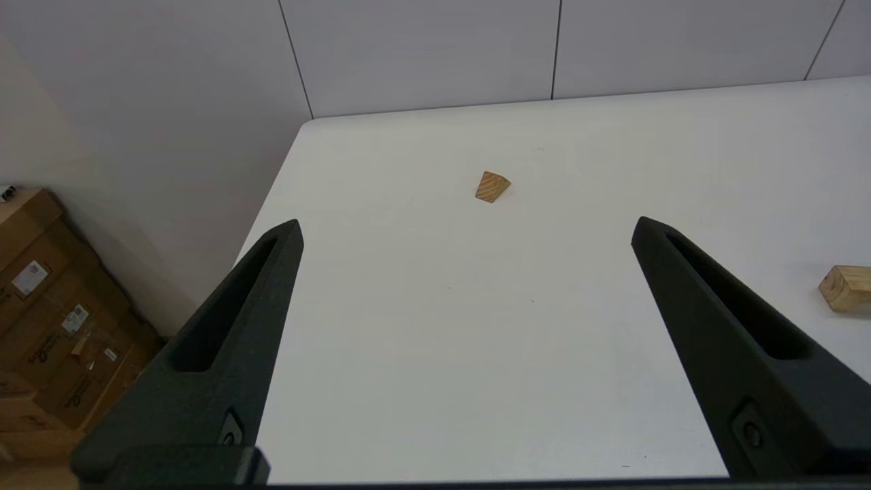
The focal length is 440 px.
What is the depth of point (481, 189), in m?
0.53
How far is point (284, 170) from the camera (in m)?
0.61
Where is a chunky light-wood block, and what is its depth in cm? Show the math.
Position in the image: (845, 286)
Edge pixels: (844, 265), (844, 311)
Size in pixels = 311 - 265 = 46 px
Physical size ≈ 3.9 cm
Distance from the camera = focal length * physical size / size in pixels = 440 * 3.9 / 46 = 37.3 cm
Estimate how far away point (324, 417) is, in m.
0.34
